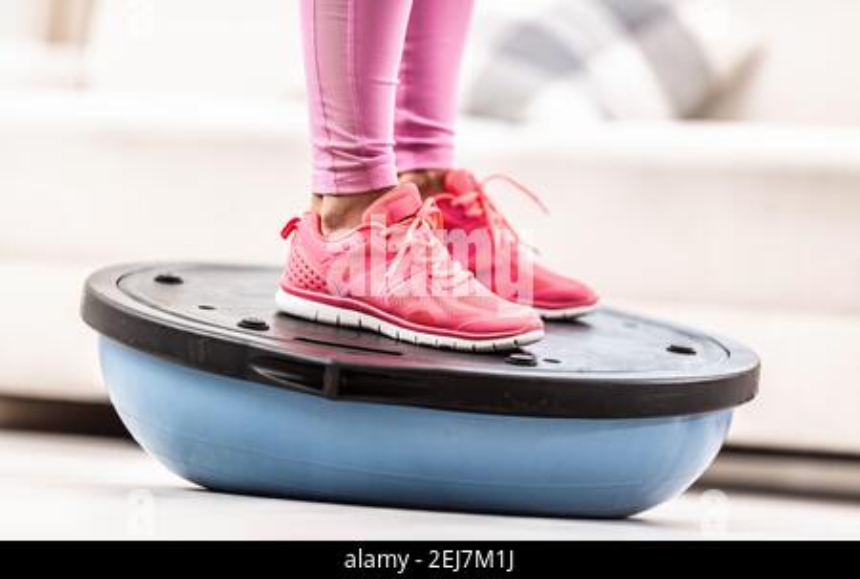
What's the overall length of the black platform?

about 2.0 ft

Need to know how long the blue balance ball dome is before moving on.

about 1.9 ft

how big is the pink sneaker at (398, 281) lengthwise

about 0.8 ft

